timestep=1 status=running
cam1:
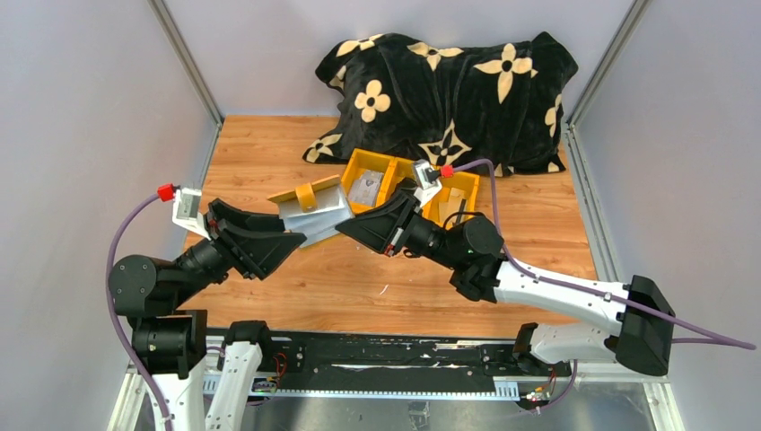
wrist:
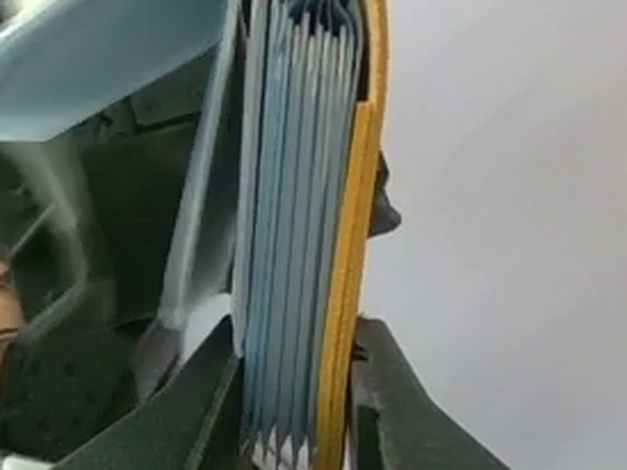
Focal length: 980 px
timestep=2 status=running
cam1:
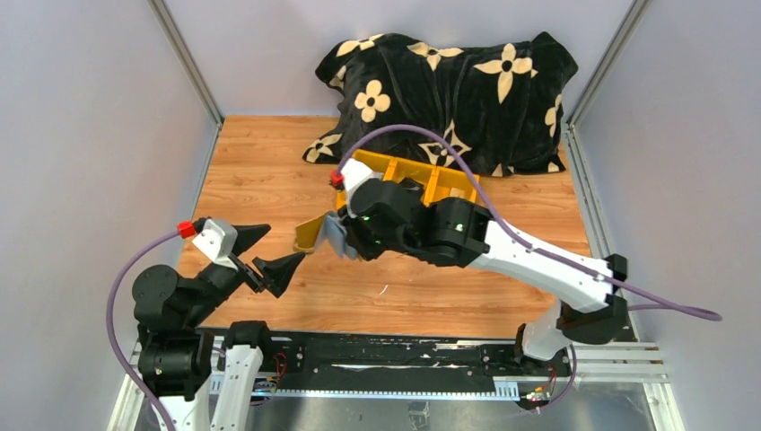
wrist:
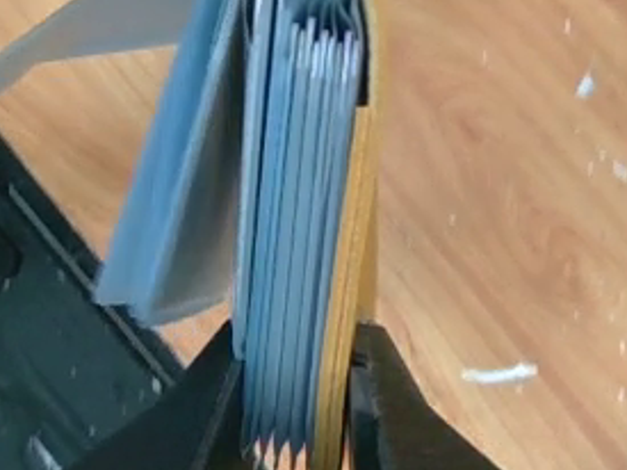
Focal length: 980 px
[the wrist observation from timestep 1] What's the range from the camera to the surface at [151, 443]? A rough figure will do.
Approximately 97 mm.
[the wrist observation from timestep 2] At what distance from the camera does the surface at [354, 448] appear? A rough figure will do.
About 104 mm.
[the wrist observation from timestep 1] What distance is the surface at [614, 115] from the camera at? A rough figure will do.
I'd estimate 644 mm.
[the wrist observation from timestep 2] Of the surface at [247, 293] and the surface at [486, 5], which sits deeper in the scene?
Probably the surface at [486, 5].
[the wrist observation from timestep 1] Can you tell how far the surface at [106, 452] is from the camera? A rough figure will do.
I'd say 96 mm.
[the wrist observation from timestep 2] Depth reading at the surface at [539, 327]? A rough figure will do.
It's roughly 442 mm from the lens.
